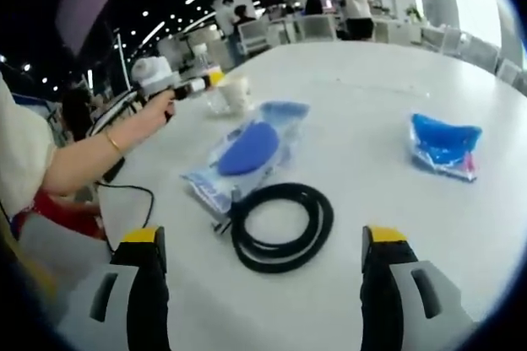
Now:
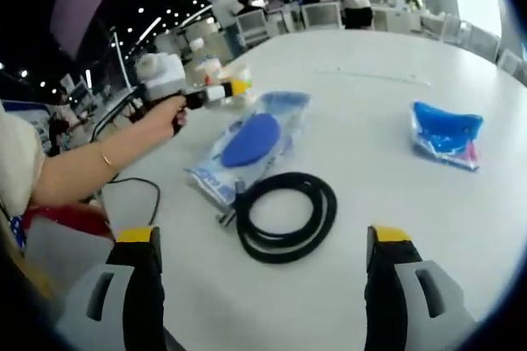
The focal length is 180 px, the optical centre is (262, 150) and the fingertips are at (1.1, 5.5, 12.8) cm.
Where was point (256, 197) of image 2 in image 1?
[252, 207]
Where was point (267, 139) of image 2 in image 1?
[265, 149]
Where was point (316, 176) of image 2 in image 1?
[313, 187]
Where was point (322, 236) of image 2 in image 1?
[317, 247]
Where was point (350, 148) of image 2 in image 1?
[347, 159]
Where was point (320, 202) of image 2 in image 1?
[316, 213]
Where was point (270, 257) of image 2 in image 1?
[265, 267]
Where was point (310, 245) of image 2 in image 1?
[305, 256]
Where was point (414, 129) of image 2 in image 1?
[412, 141]
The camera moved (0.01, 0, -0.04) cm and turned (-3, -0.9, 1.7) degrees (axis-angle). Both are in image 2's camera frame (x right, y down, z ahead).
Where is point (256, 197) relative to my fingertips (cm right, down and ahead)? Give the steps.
In image 1: (252, 207)
Lens distortion: small
Corrected for the turn = (252, 207) rotated by (3, 0.9, -1.7) degrees = (256, 197)
Parallax in x = 256 − 256 = 0 px, too small to triangulate
Depth by eye ≈ 20.7 cm
Right of the camera = (x − centre x) × depth / focal length = (256 − 262) × 20.7 / 180 = -0.7 cm
Down from the camera = (y − centre y) × depth / focal length = (197 − 150) × 20.7 / 180 = 5.4 cm
Offset = (right, down, depth) − fingertips = (-0.7, 5.4, 20.7) − (1.1, 5.5, 12.8) = (-1.8, -0.1, 7.9) cm
If I closed now, would that point be between the fingertips? no
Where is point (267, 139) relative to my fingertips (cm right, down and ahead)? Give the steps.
In image 1: (265, 149)
Lens distortion: small
Corrected for the turn = (265, 149) rotated by (3, 0.9, -1.7) degrees = (268, 139)
Parallax in x = 268 − 267 = 1 px, too small to triangulate
Depth by eye ≈ 26.0 cm
Right of the camera = (x − centre x) × depth / focal length = (267 − 262) × 26.0 / 180 = 0.7 cm
Down from the camera = (y − centre y) × depth / focal length = (139 − 150) × 26.0 / 180 = -1.6 cm
Offset = (right, down, depth) − fingertips = (0.7, -1.6, 26.0) − (1.1, 5.5, 12.8) = (-0.4, -7.1, 13.2) cm
If I closed now, would that point be between the fingertips? no
